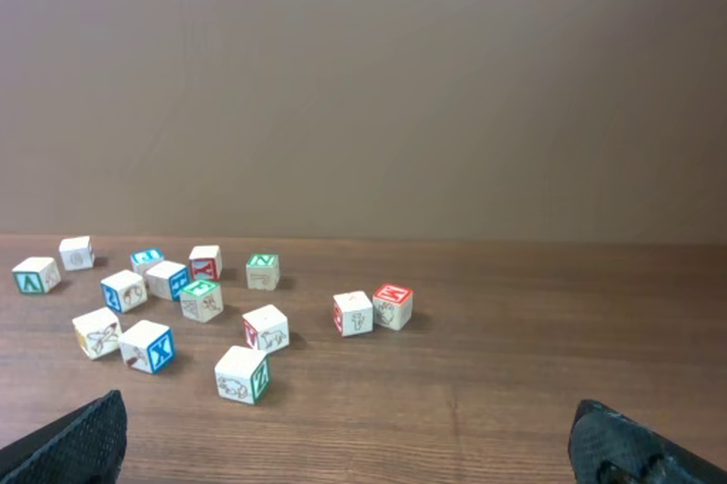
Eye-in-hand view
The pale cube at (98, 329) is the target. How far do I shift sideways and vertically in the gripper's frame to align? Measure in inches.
To line the gripper up with the pale cube at (98, 329) in its own frame, it should move 8.5 inches to the left and 6.0 inches down.
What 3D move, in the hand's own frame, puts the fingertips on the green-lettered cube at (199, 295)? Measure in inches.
You'd move 5.7 inches to the left, 5.9 inches down and 12.3 inches forward.
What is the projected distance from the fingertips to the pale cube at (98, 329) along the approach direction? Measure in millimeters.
The pale cube at (98, 329): 257 millimeters.
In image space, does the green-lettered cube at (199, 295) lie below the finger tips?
No.
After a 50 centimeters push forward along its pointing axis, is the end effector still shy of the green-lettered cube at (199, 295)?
no
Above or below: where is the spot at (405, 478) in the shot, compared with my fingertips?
The spot at (405, 478) appears below the fingertips in the shot.
